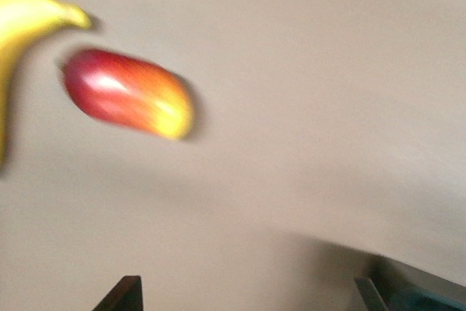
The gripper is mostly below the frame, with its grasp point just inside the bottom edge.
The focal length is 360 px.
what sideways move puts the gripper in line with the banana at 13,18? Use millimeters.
left: 225 mm
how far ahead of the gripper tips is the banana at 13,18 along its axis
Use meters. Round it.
around 0.17 m
